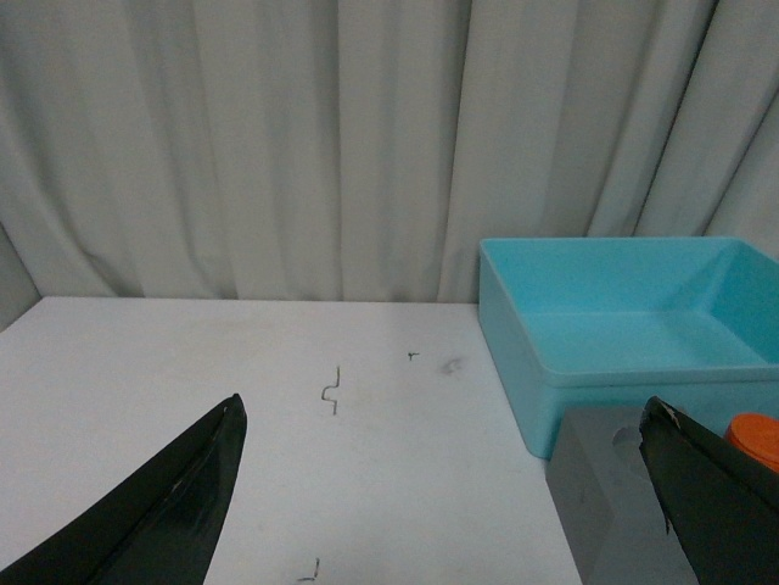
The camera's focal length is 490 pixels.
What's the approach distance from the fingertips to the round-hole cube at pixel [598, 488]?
Ignoring sideways offset, the round-hole cube at pixel [598, 488] is ahead of the fingertips along the approach axis by 4.7 inches.
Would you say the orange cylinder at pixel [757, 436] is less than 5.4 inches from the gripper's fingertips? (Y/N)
N.
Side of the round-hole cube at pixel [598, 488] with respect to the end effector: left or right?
In this image, the round-hole cube at pixel [598, 488] sits on the gripper's right.
